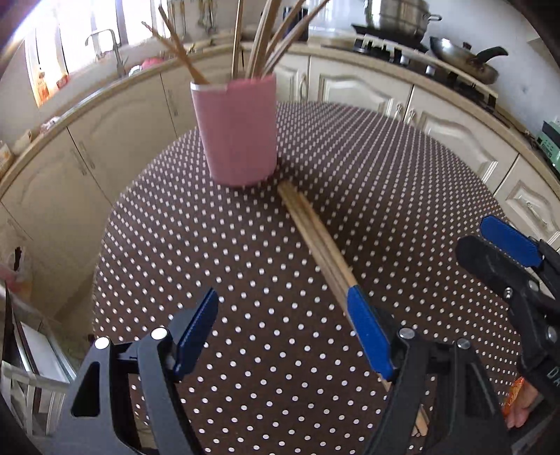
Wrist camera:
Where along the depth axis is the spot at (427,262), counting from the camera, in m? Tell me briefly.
Approximately 0.16 metres.
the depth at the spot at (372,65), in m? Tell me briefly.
I'd estimate 0.49 metres.
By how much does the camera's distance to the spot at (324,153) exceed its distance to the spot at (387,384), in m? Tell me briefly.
I'd say 0.14 metres.
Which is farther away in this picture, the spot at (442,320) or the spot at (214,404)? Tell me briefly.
The spot at (442,320) is further.
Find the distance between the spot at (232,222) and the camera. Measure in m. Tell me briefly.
Roughly 0.19 metres.
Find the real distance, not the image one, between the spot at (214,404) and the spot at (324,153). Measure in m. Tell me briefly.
Estimated: 0.28 metres.
